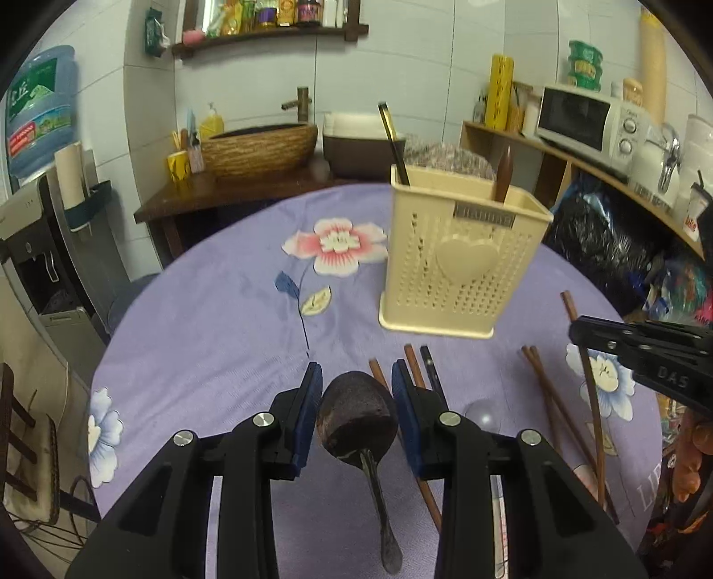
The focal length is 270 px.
depth at point [345, 96]: 89.2 cm.
point [283, 418] distance from viewpoint: 8.2 cm.
farther-by point [446, 148] vs point [427, 468]: 63.2 cm.
point [350, 406] distance to camera: 10.9 cm.
Distance (point [350, 406], point [486, 138]): 144.3 cm.
point-to-point distance point [172, 396]–point [345, 96]: 115.5 cm.
closest between point [486, 138] and point [172, 396]: Point [172, 396].
